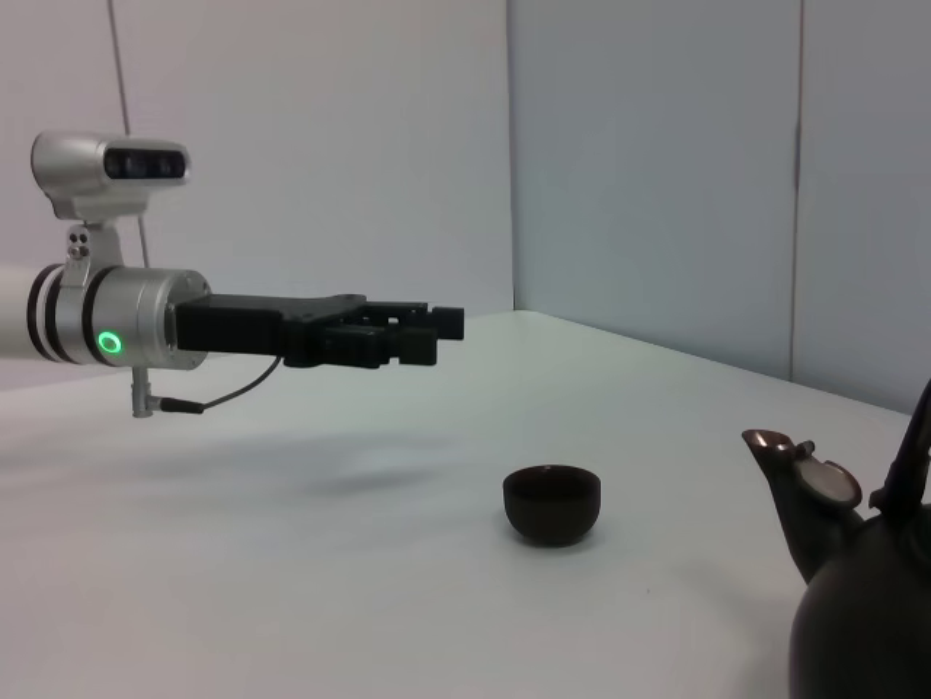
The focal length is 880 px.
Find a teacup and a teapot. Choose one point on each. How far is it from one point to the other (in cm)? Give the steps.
Teacup: at (552, 503), depth ~ 43.6 cm
Teapot: at (857, 619), depth ~ 25.9 cm
Gap in the image plane ~ 7.3 cm
Depth gap = 43.6 - 25.9 = 17.7 cm
Straight-line distance = sqrt(gap in the image plane**2 + depth gap**2) = sqrt(7.3**2 + 17.7**2) = 19.1 cm
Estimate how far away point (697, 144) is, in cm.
75.2
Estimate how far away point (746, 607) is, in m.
0.39
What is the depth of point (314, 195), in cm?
87.3
